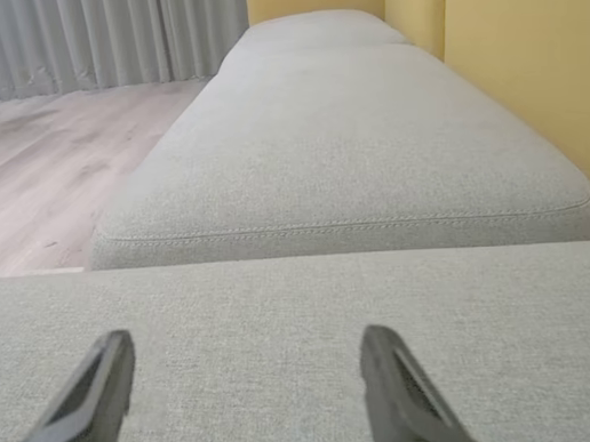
Find the real distance, not the image one, between point column 74, row 78 and point column 8, row 106.
Answer:
19.0 inches
How far is point column 200, row 378 from me, looking through this camera?
Answer:
10.6 inches
Could you check which is nearer to the camera, point column 249, row 392 or point column 207, row 248?
Answer:
Point column 249, row 392
Point column 8, row 106 is how far from the camera?
Answer:
134.5 inches
Now find how far point column 200, row 378 is from point column 193, row 347.
Answer:
1.2 inches
